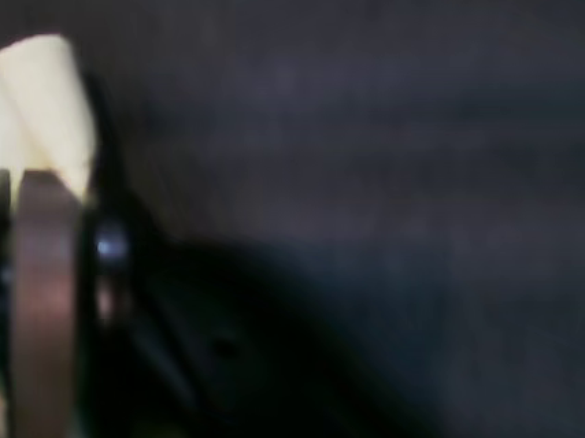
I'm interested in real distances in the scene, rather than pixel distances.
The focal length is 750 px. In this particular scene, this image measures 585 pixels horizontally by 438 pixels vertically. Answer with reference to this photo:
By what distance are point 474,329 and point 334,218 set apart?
25mm

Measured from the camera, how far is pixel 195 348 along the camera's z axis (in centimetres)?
8.0

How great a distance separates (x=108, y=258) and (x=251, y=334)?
20 mm

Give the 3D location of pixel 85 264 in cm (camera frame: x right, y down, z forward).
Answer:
(-2.6, 0.6, 9.3)

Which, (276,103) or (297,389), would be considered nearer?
(297,389)

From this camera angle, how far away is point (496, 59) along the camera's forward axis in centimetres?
11.7

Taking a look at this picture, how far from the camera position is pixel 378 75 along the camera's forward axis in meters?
0.12

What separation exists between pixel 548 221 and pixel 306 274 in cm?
3.3

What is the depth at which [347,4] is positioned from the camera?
0.380ft

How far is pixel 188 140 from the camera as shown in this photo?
0.379 feet

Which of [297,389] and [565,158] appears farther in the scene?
[565,158]

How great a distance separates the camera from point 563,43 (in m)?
0.12

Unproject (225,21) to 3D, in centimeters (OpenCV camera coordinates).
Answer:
(-1.0, -2.9, 11.5)

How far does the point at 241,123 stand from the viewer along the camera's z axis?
0.380ft

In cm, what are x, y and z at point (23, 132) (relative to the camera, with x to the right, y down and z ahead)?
(-4.2, -1.4, 11.4)

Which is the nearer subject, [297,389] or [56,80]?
[297,389]

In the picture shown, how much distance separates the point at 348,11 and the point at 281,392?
61 millimetres

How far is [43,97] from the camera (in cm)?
11.0

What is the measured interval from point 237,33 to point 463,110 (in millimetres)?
33

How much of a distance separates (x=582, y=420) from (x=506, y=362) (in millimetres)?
13

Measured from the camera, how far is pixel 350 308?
11.8 centimetres
